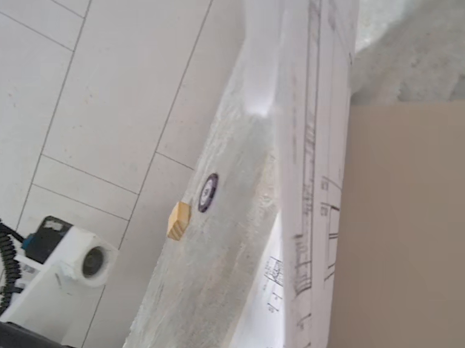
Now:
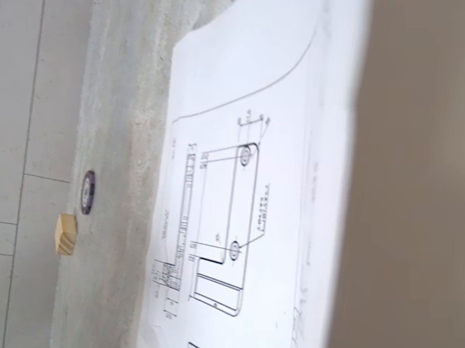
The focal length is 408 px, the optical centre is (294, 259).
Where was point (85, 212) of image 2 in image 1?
[201, 210]
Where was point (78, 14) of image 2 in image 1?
[236, 18]
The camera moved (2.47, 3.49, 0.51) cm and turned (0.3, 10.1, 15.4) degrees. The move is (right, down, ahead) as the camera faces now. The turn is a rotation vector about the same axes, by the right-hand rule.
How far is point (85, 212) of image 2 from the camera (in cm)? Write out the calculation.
Match in image 1: (201, 210)
Lens distortion: small
With the camera's turn undone = (201, 210) rotated by (-0.3, -10.1, -15.4) degrees = (112, 247)
Disparity in y = 247 − 212 = 35 px
Pixels from centre = 247 − 259 = -12 px
Depth = (focal length × move down − pixels from centre × move ahead) / disparity = (408 × 3.49 − (-12) × 0.51) / 35 = (1423.92 − (-6.12)) / 35 = 1430.04 / 35 = 40.9 cm
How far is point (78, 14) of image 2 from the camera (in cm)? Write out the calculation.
Match in image 1: (236, 18)
Lens distortion: small, but non-square pixels can throw off triangulation
Estimated depth ≈ 52.4 cm
